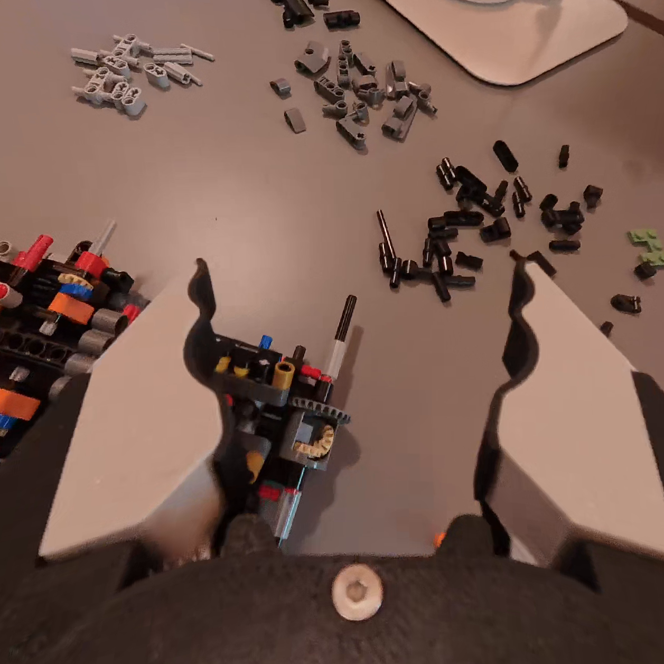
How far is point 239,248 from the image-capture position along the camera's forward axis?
222 millimetres

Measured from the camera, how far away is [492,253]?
8.87 inches

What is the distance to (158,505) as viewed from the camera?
66mm

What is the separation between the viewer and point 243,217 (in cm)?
23.0

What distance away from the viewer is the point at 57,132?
0.808 feet

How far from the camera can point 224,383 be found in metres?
0.165

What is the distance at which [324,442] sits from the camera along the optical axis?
0.174 meters

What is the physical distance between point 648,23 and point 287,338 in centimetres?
39.4

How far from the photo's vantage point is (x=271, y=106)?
0.855 ft

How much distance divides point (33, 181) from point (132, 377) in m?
0.209

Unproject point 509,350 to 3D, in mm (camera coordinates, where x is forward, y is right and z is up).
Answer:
(107, 46, -4)

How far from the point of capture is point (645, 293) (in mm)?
218

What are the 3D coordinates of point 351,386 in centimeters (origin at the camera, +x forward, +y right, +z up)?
(19.7, 0.9, -2.3)

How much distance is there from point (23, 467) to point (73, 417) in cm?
1.0

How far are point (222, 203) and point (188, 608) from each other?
212 mm

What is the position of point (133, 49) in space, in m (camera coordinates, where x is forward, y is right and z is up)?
(0.267, -0.126, 0.182)

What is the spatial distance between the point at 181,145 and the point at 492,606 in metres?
0.264
